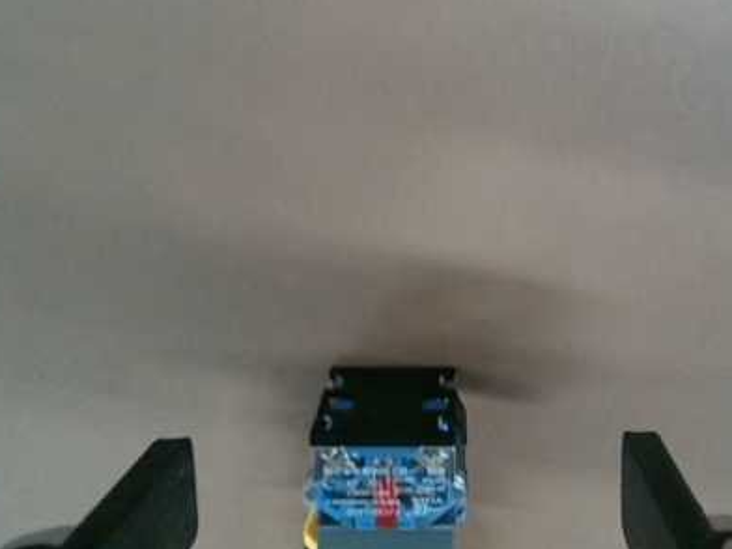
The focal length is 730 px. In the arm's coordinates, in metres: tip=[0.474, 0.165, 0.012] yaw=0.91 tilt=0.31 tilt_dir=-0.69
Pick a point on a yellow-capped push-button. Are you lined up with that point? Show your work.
Yellow-capped push-button: pixel (385, 478)
Where the gripper would land: (412, 451)
Error right in the image ~ -0.006 m
Error up in the image ~ -0.004 m
Image right, in the arm's axes = (cos(yaw), sin(yaw)) = (cos(0.91), sin(0.91)) = (0.614, 0.790)
Image up, in the arm's axes = (-sin(yaw), cos(yaw)) = (-0.790, 0.614)
Move = error right * image right + error up * image up = -0.006 * (0.614, 0.790) + (-0.004) * (-0.790, 0.614) = (-0.001, -0.007) m
Goal = tip + move = (0.474, 0.165) + (-0.001, -0.007) = (0.473, 0.158) m
Distance to move = sqrt((-0.001)**2 + (-0.007)**2) = 0.007 m
Lined up (within 0.02 m)? 0.007 < 0.02, so yes
